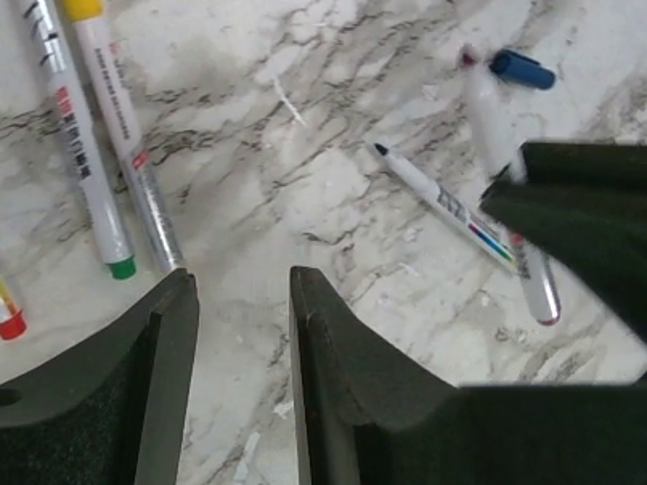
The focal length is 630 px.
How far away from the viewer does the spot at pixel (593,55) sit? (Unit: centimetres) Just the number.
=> 36.3
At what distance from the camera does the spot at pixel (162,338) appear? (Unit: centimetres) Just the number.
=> 10.3
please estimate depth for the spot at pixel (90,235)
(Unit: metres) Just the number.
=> 0.214
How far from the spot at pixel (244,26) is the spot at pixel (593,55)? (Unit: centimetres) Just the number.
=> 22.7
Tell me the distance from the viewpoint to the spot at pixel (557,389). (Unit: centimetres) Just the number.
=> 3.7
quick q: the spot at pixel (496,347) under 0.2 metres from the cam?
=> no
